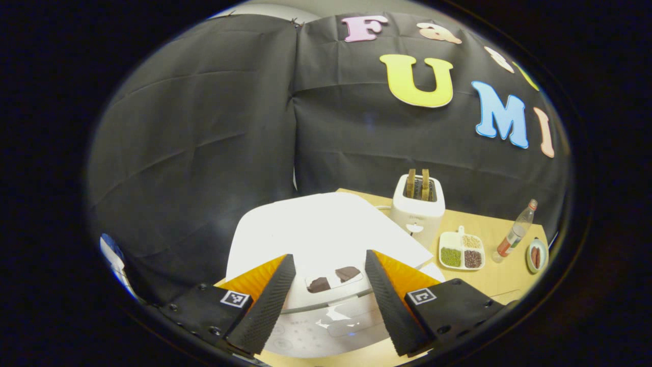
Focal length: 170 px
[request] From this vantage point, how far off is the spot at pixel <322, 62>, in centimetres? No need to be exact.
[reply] Roughly 65 centimetres.
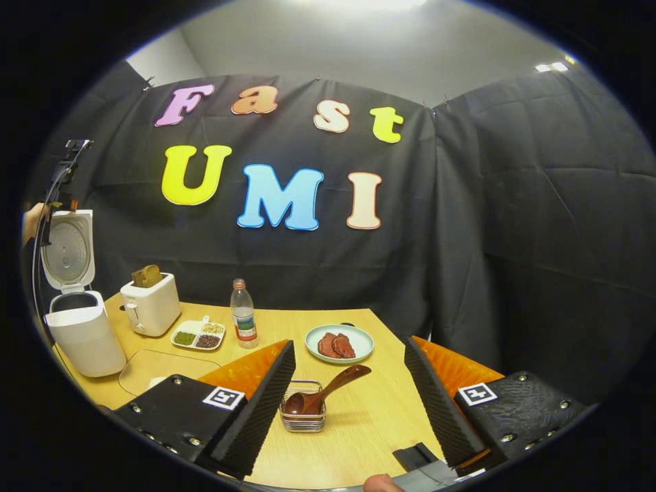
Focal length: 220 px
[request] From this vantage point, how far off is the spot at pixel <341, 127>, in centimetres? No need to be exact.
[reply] Roughly 90 centimetres.
